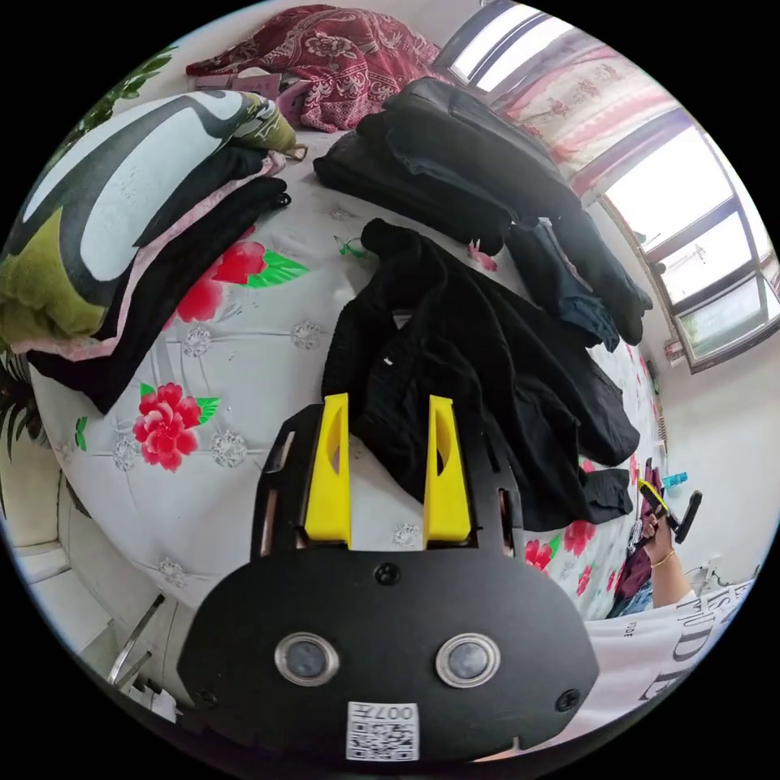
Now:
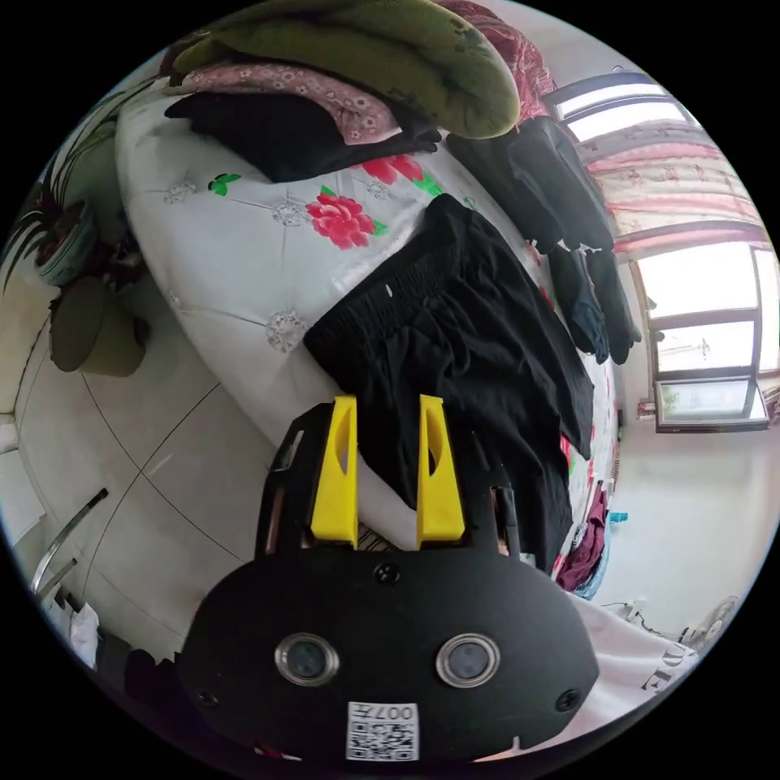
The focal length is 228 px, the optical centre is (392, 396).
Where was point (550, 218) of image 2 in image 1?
[485, 204]
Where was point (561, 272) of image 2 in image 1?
[530, 265]
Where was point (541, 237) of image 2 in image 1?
[484, 234]
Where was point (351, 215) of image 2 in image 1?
[174, 411]
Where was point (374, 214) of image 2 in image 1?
[198, 389]
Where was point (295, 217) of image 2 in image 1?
[131, 452]
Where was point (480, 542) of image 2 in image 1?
on the gripper
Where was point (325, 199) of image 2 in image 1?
[148, 405]
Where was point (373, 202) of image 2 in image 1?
[195, 368]
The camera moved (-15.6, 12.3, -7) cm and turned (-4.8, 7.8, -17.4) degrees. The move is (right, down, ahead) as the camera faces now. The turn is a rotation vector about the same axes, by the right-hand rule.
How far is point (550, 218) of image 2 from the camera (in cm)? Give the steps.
Same point in image 1: (485, 204)
Lens distortion: too large to triangulate
Depth ≈ 36.1 cm
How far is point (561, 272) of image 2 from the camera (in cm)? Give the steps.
Same point in image 1: (530, 265)
Lens distortion: too large to triangulate
Depth ≈ 48.4 cm
